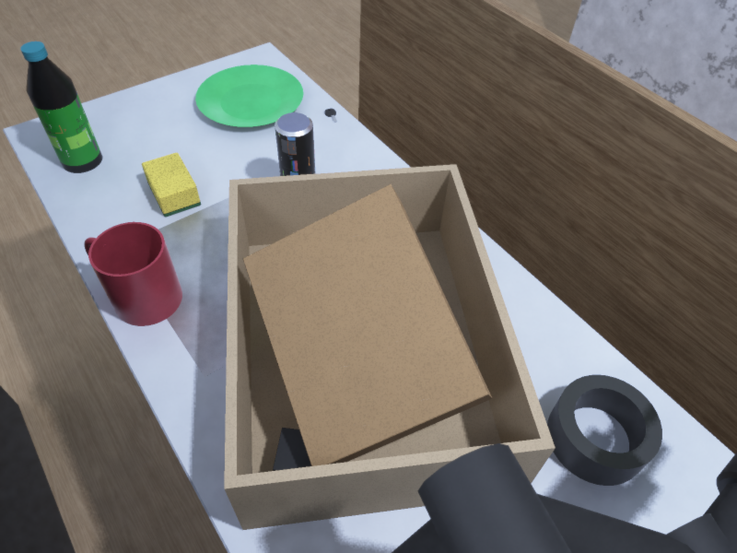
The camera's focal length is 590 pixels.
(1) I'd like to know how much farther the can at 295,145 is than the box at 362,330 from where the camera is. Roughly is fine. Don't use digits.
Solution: two hundred twenty-five millimetres
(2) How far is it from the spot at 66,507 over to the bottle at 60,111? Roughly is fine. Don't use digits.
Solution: nine hundred nine millimetres
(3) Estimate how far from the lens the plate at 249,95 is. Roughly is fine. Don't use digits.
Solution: one thousand seventy-six millimetres
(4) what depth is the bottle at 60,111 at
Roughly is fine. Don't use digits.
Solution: eight hundred fifty-two millimetres
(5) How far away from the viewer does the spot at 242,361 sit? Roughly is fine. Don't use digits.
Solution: six hundred forty-one millimetres
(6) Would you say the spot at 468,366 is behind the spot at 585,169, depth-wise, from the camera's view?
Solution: no
